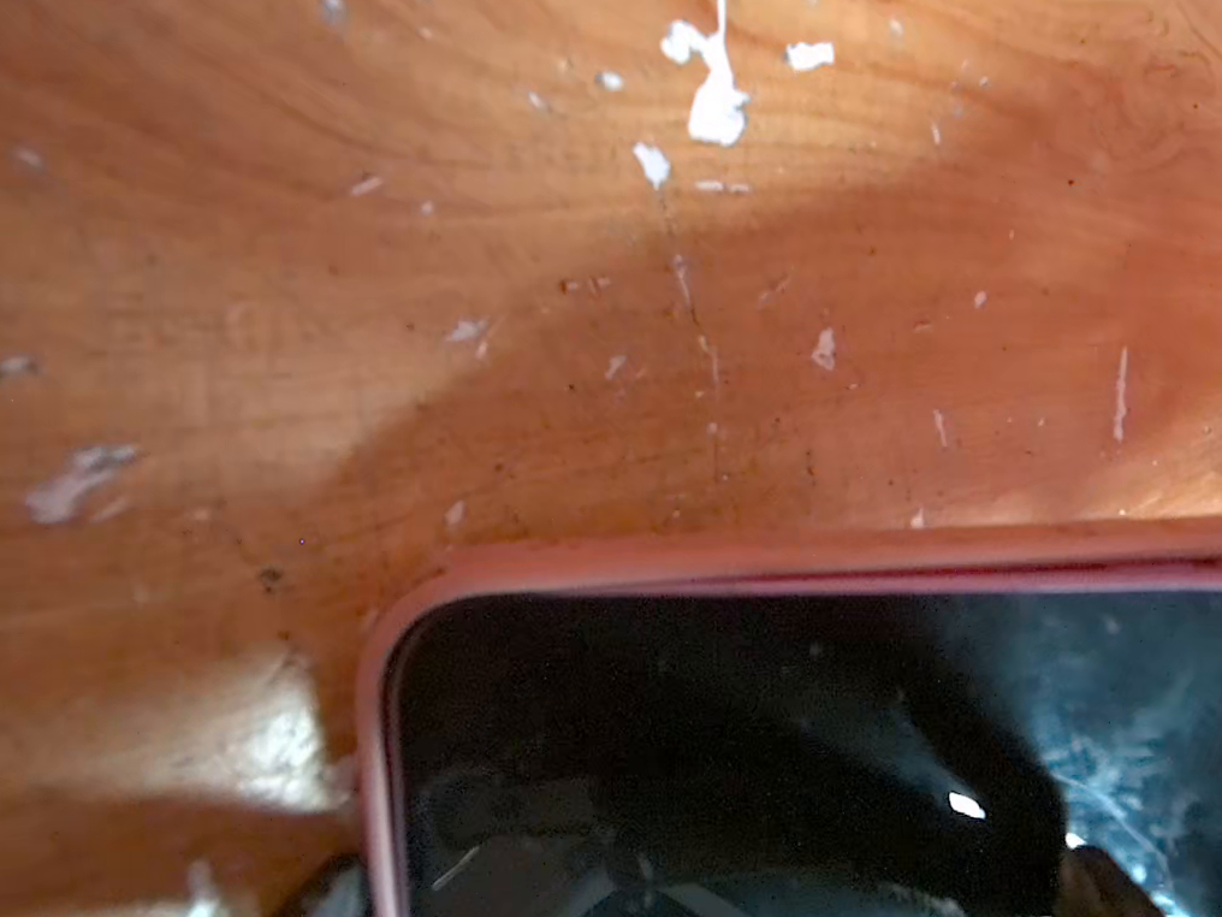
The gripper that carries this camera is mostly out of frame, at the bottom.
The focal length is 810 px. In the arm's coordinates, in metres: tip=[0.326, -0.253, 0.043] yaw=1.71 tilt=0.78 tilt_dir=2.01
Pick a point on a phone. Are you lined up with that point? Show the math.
Phone: at (718, 735)
Going straight down, the gripper lands at: (696, 898)
Offset right in the picture ≈ 0.002 m
Offset up in the picture ≈ 0.020 m
Picture right, in the arm's axes = (cos(yaw), sin(yaw)) = (cos(1.71), sin(1.71)) = (-0.139, 0.990)
Picture up, in the arm's axes = (-sin(yaw), cos(yaw)) = (-0.990, -0.139)
Move = offset right × picture right + offset up × picture up = 0.002 × (-0.139, 0.990) + 0.020 × (-0.990, -0.139) = (-0.020, -0.001) m
Target = tip + move = (0.326, -0.253) + (-0.020, -0.001) = (0.306, -0.254) m
Length of the move = √((-0.020)² + (-0.001)²) = 0.02002 m
Lined up (within 0.02 m)? 0.02002 ≥ 0.02, so no
